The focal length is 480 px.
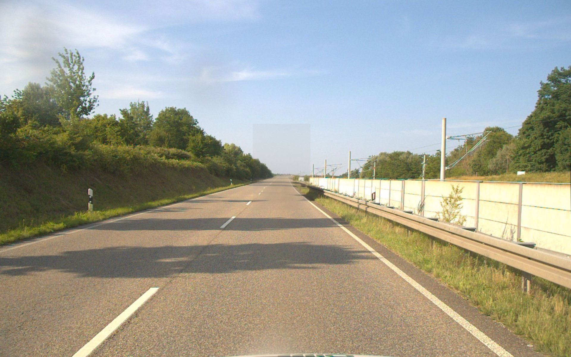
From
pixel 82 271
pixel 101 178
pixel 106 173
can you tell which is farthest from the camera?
pixel 106 173

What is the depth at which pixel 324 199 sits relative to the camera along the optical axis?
98.6 ft

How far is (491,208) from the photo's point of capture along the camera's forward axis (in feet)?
88.7

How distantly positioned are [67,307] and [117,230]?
8142mm

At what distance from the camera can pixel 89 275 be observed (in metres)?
7.30

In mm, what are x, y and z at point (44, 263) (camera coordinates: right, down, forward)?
(-4216, 1436, 8226)

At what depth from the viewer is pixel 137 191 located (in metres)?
31.2

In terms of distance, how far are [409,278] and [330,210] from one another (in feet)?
49.0

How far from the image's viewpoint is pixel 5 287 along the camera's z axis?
21.1 ft

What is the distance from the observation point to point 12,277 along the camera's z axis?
7101 millimetres

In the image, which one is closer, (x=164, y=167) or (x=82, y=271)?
(x=82, y=271)

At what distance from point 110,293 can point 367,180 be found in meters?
59.8

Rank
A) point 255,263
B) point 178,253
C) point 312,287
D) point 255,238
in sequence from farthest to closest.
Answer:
1. point 255,238
2. point 178,253
3. point 255,263
4. point 312,287

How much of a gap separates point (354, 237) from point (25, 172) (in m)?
15.2

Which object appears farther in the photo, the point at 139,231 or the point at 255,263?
the point at 139,231

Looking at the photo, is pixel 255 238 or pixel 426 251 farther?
pixel 255 238

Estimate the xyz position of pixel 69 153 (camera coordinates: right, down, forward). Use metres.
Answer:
(-11.18, -1.06, 24.33)

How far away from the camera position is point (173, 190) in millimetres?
39662

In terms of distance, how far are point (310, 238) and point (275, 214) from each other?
25.3 ft

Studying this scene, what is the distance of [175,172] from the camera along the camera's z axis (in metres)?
51.3

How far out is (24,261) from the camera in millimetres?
8388

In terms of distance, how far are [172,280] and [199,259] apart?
178 centimetres

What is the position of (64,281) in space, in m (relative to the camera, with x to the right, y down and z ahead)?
(-3.25, 1.45, 6.91)
